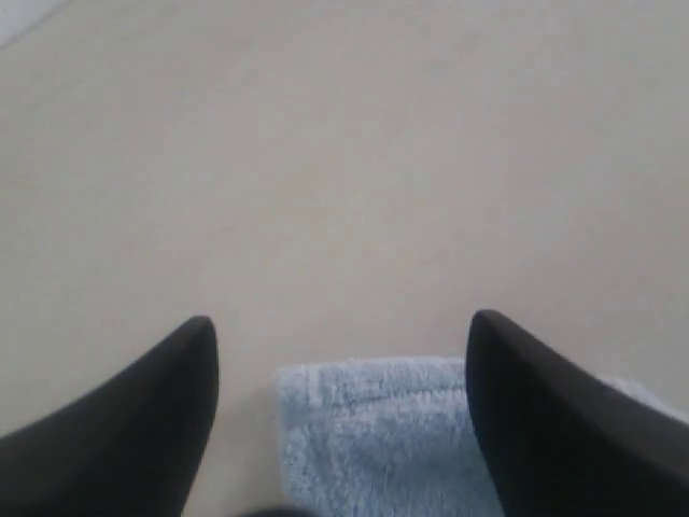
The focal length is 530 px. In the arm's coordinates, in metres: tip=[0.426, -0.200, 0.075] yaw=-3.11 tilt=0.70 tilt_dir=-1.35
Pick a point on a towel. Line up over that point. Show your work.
Towel: at (379, 442)
Where the gripper would land: (383, 392)
Gap right in the image ~ -0.002 m
Gap up in the image ~ -0.017 m
Image right, in the arm's axes = (cos(yaw), sin(yaw)) = (cos(-3.11), sin(-3.11)) = (-1.000, -0.032)
Image up, in the arm's axes = (-sin(yaw), cos(yaw)) = (0.032, -1.000)
Move = gap right * image right + gap up * image up = -0.002 * (-1.000, -0.032) + (-0.017) * (0.032, -1.000) = (0.001, 0.017) m
New position = tip + move = (0.426, -0.200) + (0.001, 0.017) = (0.427, -0.183) m
Distance to move = sqrt(0.001**2 + 0.017**2) = 0.017 m
Lined up already (within 0.02 m)? 0.017 < 0.02, so yes
